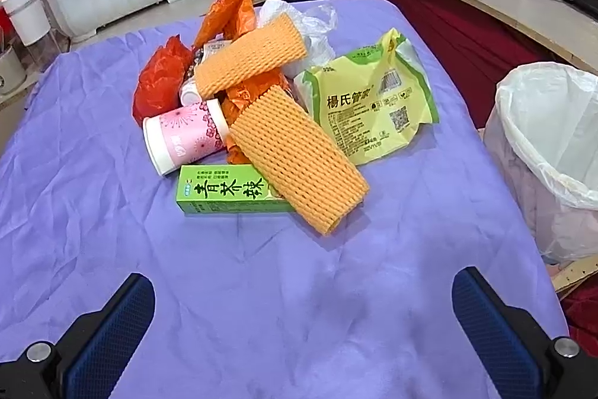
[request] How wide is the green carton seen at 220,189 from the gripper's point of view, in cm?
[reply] 4.5cm
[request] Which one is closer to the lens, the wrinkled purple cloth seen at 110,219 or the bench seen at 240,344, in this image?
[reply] the bench
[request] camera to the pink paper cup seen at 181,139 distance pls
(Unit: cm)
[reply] 35.1cm
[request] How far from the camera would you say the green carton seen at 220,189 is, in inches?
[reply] 12.7in
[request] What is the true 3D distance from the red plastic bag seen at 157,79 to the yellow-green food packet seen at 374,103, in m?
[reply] 0.242m
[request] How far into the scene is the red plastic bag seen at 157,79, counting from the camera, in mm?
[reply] 387mm
